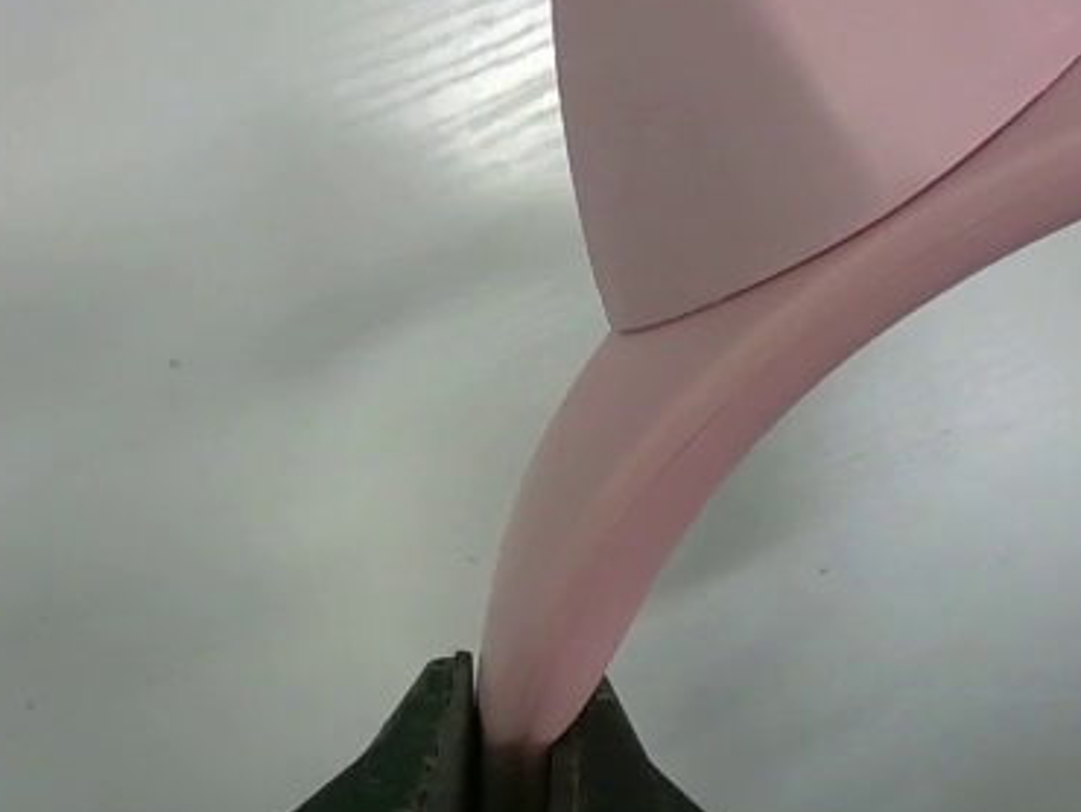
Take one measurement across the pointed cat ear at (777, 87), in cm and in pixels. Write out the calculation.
Actual span ≈ 4.1 cm
Edge pixels: (562, 87), (1047, 87)
Span in pixels = 1047 − 562 = 485 px
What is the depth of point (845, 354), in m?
0.095
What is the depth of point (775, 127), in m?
0.089
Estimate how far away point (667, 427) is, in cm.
9.7
